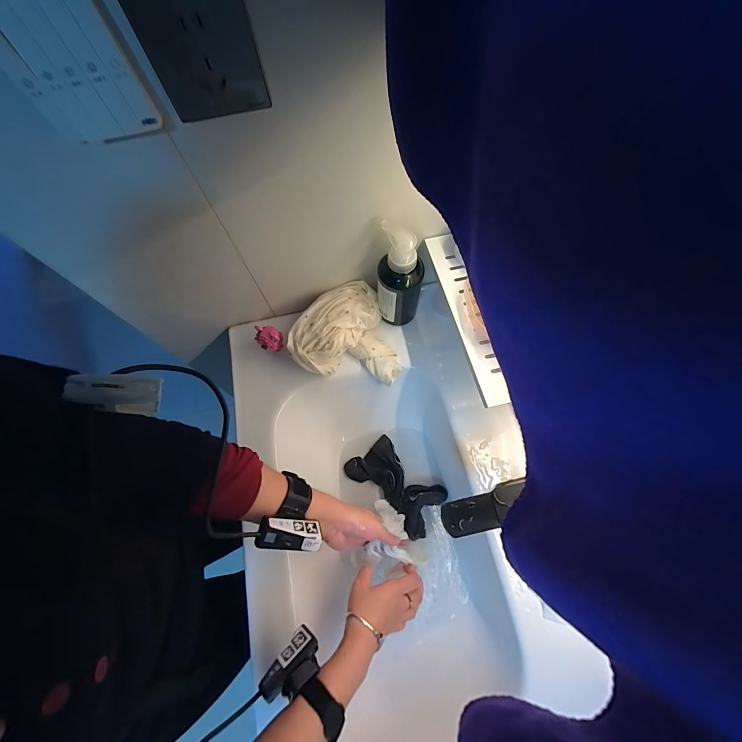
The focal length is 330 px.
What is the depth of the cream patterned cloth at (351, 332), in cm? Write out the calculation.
Endpoints: (286, 348), (391, 348)
True span: about 17.8 cm
Span in the image = 391 - 286 = 105 px
Depth = focal length * true span / span in the image = 330 * 17.8 / 105 = 55.9 cm
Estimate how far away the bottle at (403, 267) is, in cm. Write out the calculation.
Endpoints: (405, 228), (395, 325)
True span: about 15.4 cm
Span in the image = sqrt((405 - 395)^2 + (325 - 228)^2) = 98 px
Depth = focal length * true span / span in the image = 330 * 15.4 / 98 = 51.9 cm
